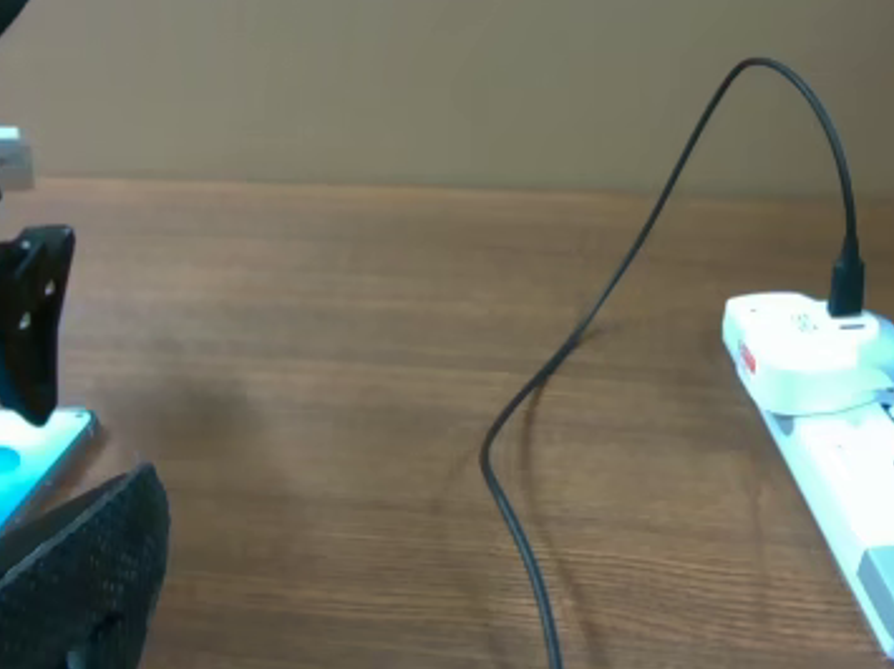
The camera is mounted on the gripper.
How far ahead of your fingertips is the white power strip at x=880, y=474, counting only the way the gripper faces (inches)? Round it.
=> 7 in
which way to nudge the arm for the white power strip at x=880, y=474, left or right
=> right
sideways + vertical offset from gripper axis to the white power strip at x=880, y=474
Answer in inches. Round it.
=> right: 5 in, then down: 6 in
